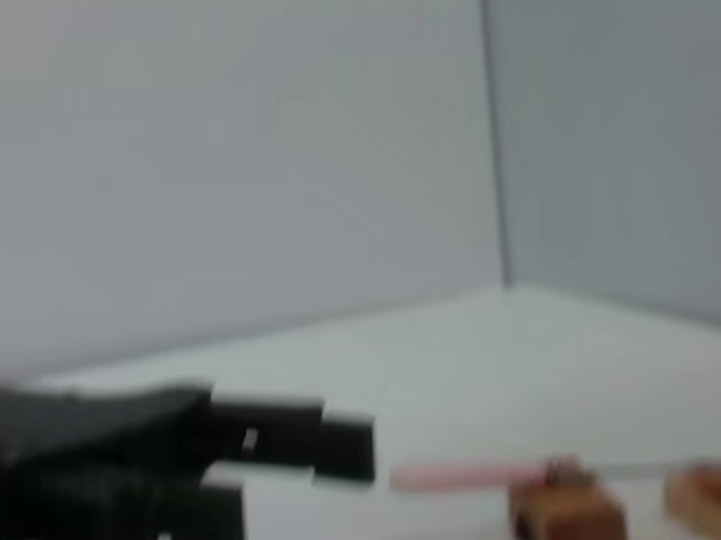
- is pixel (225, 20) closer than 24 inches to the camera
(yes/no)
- No
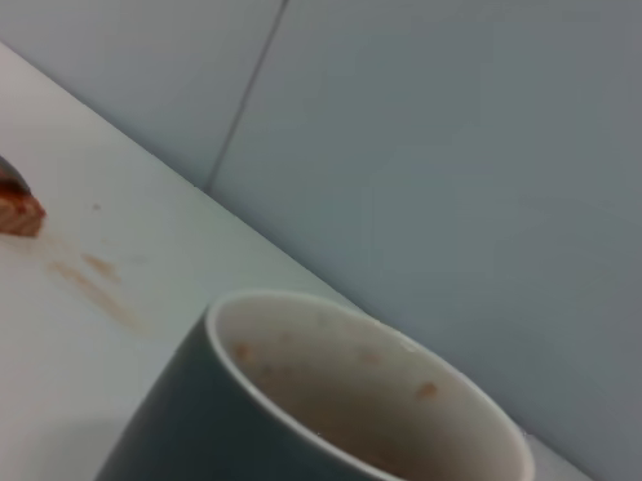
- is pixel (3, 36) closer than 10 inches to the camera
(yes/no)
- No
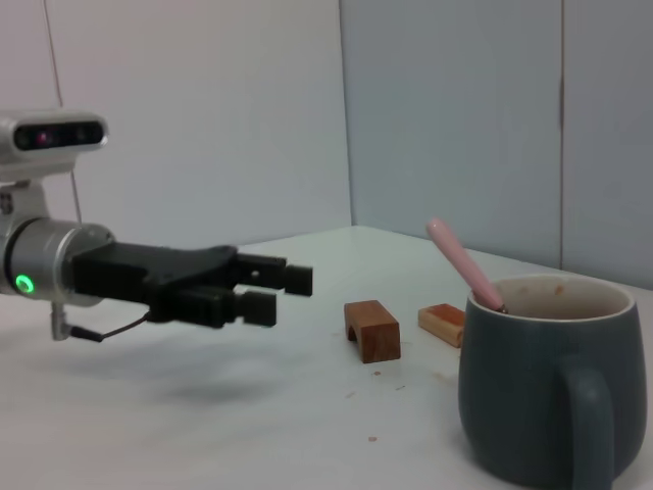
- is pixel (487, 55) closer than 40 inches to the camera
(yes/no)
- Yes
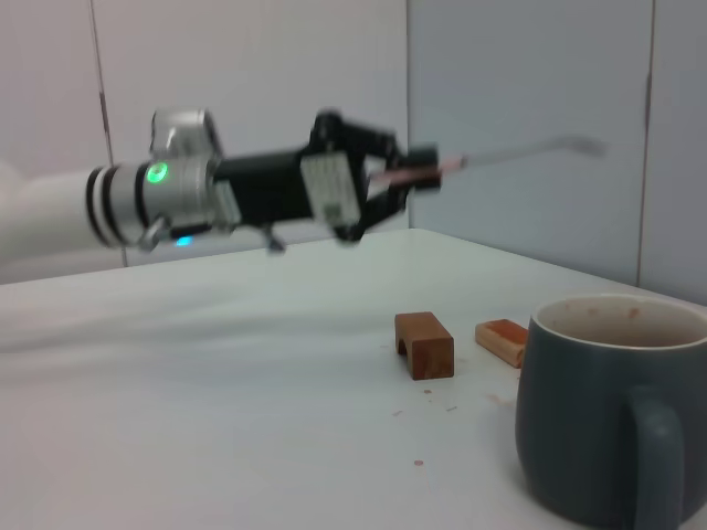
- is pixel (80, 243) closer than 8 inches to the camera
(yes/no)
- No
